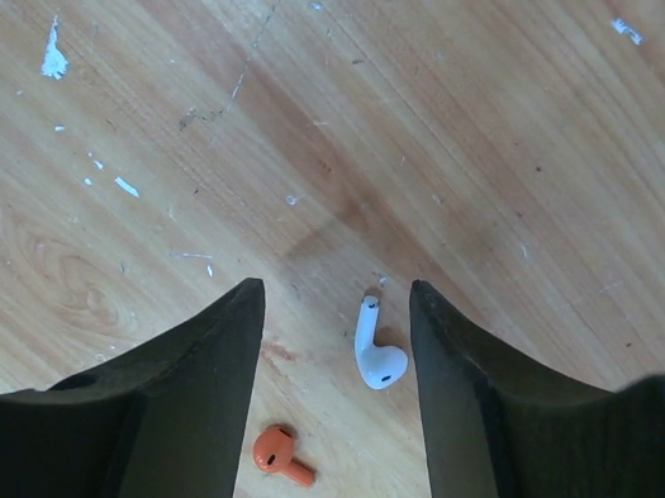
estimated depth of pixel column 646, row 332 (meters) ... 0.157
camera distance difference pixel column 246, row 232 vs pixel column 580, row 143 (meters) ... 0.029
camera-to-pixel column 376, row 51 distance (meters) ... 0.131
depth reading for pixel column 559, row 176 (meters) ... 0.139
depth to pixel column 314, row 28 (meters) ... 0.131
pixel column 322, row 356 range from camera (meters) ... 0.181
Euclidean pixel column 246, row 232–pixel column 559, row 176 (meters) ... 0.098
